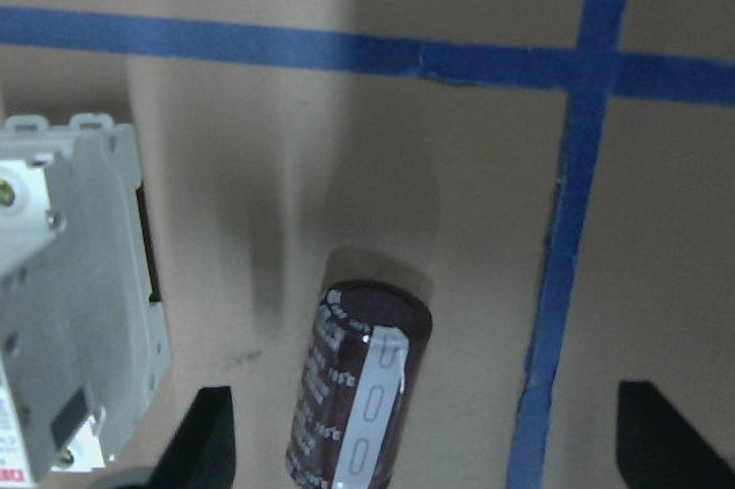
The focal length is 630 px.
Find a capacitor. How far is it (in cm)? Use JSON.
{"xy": [355, 388], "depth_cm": 15.4}
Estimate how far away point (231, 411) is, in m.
0.143
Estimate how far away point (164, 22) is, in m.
0.159
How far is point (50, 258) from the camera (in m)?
0.129
